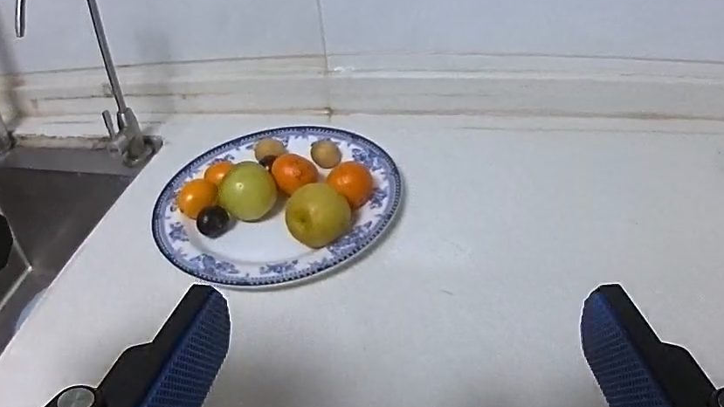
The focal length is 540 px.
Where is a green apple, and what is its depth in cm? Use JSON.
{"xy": [248, 190], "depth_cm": 42.1}
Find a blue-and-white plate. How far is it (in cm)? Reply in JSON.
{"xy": [258, 277], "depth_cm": 36.9}
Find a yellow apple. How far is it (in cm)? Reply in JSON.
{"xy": [315, 213], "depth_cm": 38.7}
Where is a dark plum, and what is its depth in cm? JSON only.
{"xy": [213, 223], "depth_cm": 41.5}
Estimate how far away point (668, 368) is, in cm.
8.1
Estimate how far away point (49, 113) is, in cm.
65.7
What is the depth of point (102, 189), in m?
0.523
